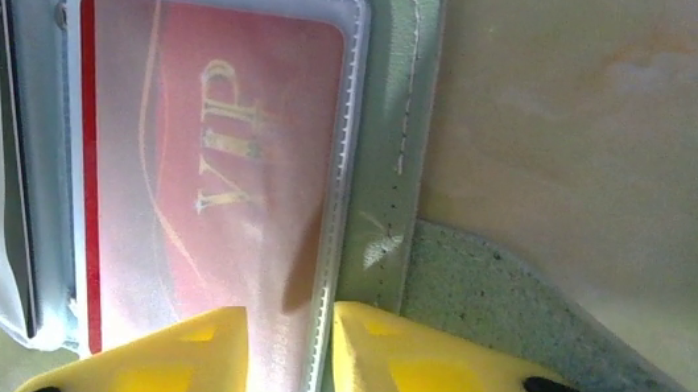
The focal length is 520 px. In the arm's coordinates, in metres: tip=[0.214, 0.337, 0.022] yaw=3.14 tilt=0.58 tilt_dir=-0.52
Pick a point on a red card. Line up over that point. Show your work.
Red card: at (211, 193)
Going straight down, the gripper lands at: (290, 328)
Gap right in the picture: about -0.015 m
Gap up in the picture: about 0.024 m
Picture right, in the arm's axes = (cos(yaw), sin(yaw)) = (cos(3.14), sin(3.14)) = (-1.000, 0.002)
Picture up, in the arm's axes = (-sin(yaw), cos(yaw)) = (-0.002, -1.000)
Move = gap right * picture right + gap up * picture up = -0.015 * (-1.000, 0.002) + 0.024 * (-0.002, -1.000) = (0.015, -0.024) m
Target = tip + move = (0.214, 0.337) + (0.015, -0.024) = (0.229, 0.313) m
Length of the move = sqrt(0.015^2 + (-0.024)^2) = 0.028 m
Lined up to begin with (within 0.02 m)? 0.028 >= 0.02, so no
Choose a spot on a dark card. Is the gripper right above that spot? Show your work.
Dark card: at (16, 193)
Going straight down, the gripper lands at: (290, 328)
Gap right in the picture: about -0.068 m
Gap up in the picture: about 0.019 m
Picture right, in the arm's axes = (cos(yaw), sin(yaw)) = (cos(3.14), sin(3.14)) = (-1.000, 0.002)
Picture up, in the arm's axes = (-sin(yaw), cos(yaw)) = (-0.002, -1.000)
Move = gap right * picture right + gap up * picture up = -0.068 * (-1.000, 0.002) + 0.019 * (-0.002, -1.000) = (0.068, -0.019) m
Target = tip + move = (0.214, 0.337) + (0.068, -0.019) = (0.282, 0.318) m
Length of the move = sqrt(0.068^2 + (-0.019)^2) = 0.071 m
Lined up (within 0.02 m)? 0.071 >= 0.02, so no
